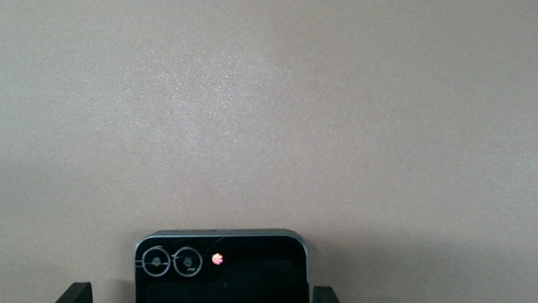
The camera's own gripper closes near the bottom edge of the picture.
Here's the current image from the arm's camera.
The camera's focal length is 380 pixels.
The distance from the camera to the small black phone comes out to 15.5 cm.
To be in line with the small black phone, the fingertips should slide 0.8 cm to the right.
